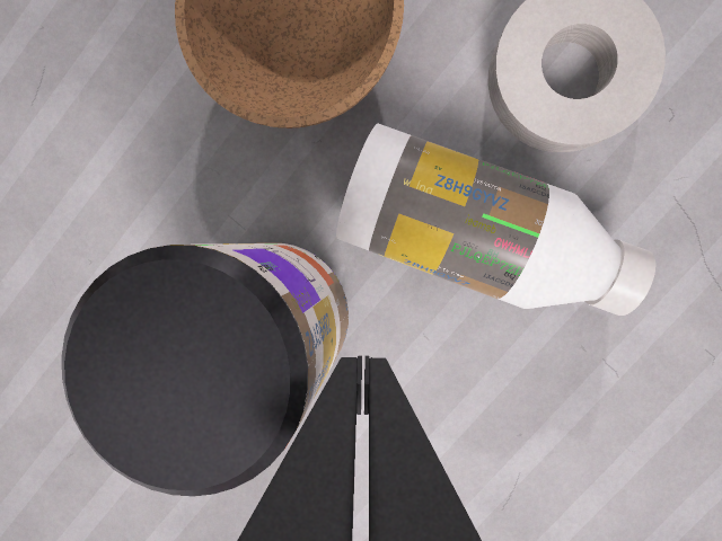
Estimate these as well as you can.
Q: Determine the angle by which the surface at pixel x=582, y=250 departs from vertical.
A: 60 deg
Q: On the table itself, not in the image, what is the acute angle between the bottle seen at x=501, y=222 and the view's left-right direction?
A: 20 deg
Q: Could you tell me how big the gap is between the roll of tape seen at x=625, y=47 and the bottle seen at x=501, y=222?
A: 2 centimeters
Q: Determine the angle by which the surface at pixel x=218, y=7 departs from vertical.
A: 37 deg
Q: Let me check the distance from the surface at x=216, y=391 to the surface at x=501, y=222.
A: 12 centimeters
